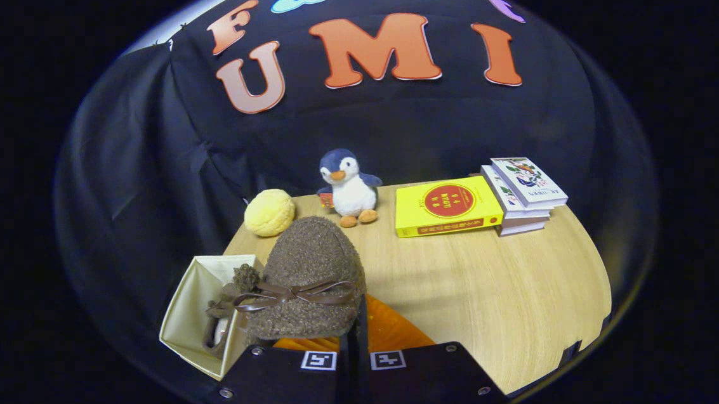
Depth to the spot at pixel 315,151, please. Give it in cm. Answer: 78.1
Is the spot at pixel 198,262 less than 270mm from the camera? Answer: no
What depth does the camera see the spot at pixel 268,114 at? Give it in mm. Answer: 698
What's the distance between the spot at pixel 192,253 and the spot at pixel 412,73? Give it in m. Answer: 1.290
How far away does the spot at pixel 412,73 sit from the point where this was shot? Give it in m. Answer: 0.501
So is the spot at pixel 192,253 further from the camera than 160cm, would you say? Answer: no
